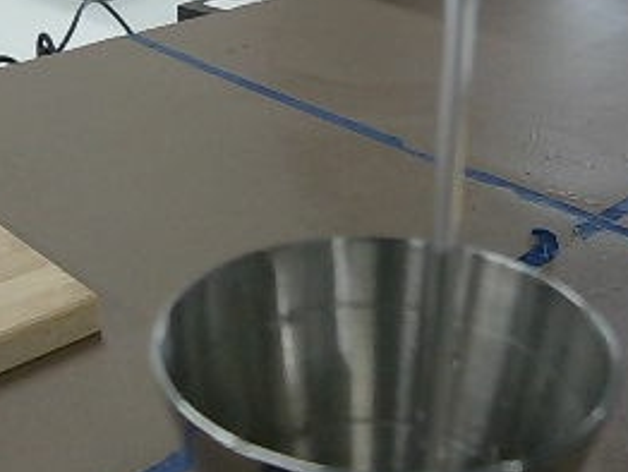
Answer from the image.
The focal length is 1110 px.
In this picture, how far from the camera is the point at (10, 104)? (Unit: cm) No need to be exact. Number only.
69
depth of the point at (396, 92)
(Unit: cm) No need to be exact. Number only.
72
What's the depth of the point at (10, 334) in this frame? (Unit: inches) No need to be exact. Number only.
17
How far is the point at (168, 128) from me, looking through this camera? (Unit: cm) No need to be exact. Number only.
66
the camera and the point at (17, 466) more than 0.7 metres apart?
no
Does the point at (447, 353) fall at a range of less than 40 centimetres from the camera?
yes
